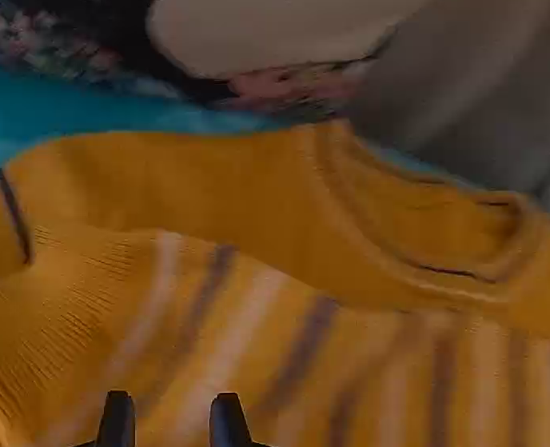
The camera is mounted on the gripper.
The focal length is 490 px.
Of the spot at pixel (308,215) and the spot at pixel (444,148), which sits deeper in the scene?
spot at pixel (444,148)
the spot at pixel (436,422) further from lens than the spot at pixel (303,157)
no
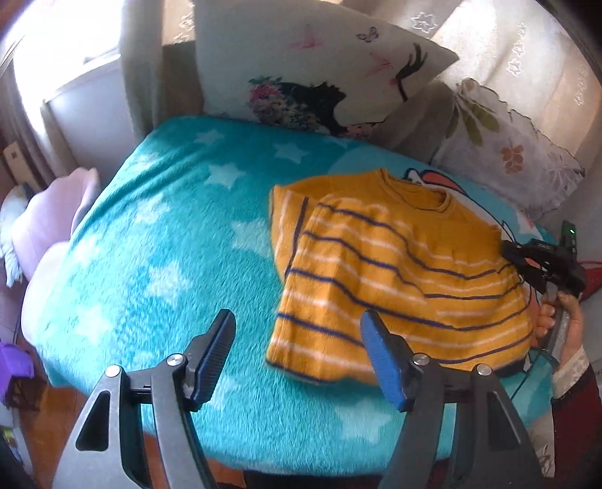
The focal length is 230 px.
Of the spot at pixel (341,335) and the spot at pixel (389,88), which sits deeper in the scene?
spot at pixel (389,88)
